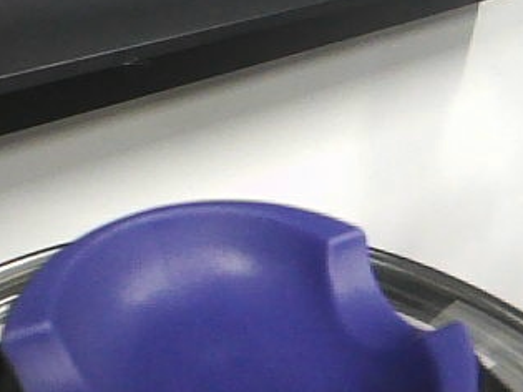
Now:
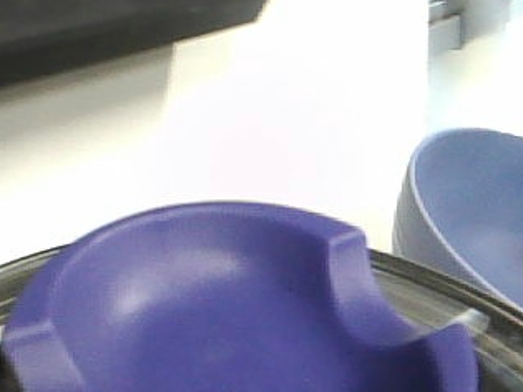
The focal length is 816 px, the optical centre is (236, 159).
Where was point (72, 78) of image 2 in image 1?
[384, 33]
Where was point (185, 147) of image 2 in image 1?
[481, 103]
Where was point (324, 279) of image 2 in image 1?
moved
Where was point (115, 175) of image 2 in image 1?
[416, 128]
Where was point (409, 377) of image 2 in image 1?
on the gripper
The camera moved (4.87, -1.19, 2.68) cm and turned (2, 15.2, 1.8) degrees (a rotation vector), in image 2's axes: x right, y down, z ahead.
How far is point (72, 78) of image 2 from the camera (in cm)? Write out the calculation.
Same point in image 1: (384, 33)
Lens distortion: small
With the camera's turn undone = (384, 33) rotated by (-2, -15.2, -1.8) degrees = (162, 62)
Parallax in x = 162 - 72 = 90 px
Pixels from centre = 162 - 236 = -74 px
Depth = (focal length × move right - pixels from centre × move ahead) / parallax = (816 × 4.87 - (-74) × 2.68) / 90 = (3973.92 - (-198.32)) / 90 = 4172.24 / 90 = 46.4 cm
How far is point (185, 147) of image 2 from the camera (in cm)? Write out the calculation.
Same point in image 1: (481, 103)
Lens distortion: small
With the camera's turn undone = (481, 103) rotated by (-2, -15.2, -1.8) degrees = (256, 129)
Parallax in x = 256 - 185 = 71 px
Pixels from centre = 256 - 236 = 20 px
Depth = (focal length × move right - pixels from centre × move ahead) / parallax = (816 × 4.87 - 20 × 2.68) / 71 = (3973.92 - 53.6) / 71 = 3920.32 / 71 = 55.2 cm
